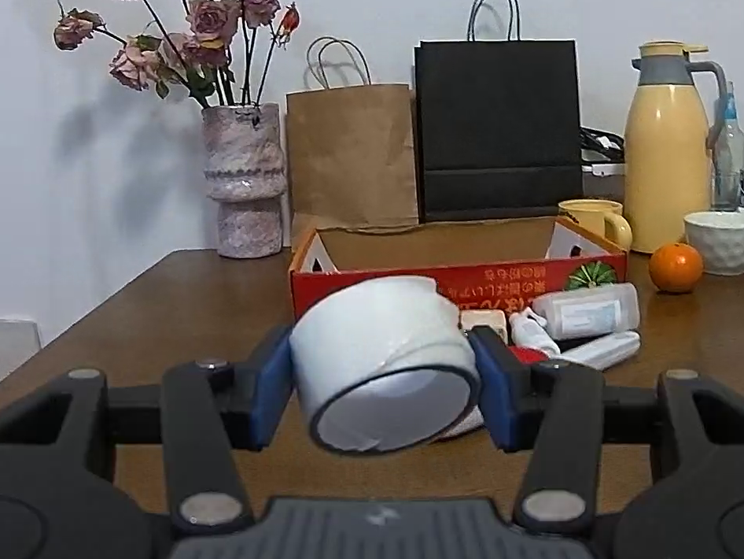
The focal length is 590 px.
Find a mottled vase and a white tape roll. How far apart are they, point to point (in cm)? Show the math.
Mottled vase: at (246, 181), depth ≈ 88.6 cm
White tape roll: at (381, 355), depth ≈ 12.1 cm
Difference across the image ≈ 22.0 cm
Depth difference = 88.6 − 12.1 = 76.5 cm
Straight-line distance = √(difference across the image² + depth difference²) = √(22.0² + 76.5²) = 79.6 cm
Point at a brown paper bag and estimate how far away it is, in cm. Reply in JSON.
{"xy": [351, 138], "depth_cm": 94.4}
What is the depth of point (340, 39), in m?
0.985
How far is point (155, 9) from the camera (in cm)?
96.1
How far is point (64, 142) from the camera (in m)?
0.995
